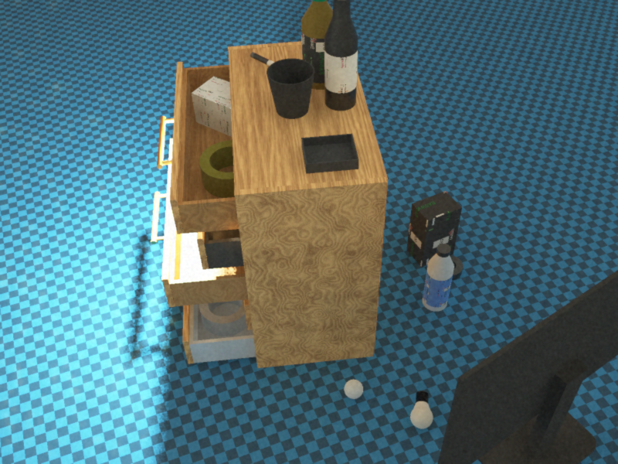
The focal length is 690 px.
Q1. What's the z-distance of the tray at [330, 153] from the camera, in metres?
A1. 1.2 metres

Q2. depth from camera for the cup at [293, 94]
Give it in metres.
A2. 1.2 metres

Q3. Estimate the real-world distance between the tray at [330, 153] and the ball at [353, 389]. Give it in metres.
A3. 0.5 metres

Q4. Please report the distance between the lens and the bottle at [438, 279]. Give it in metres.
A4. 1.5 metres

Q5. How far back from the lens is the ball at [353, 389], in metres?
A5. 1.4 metres

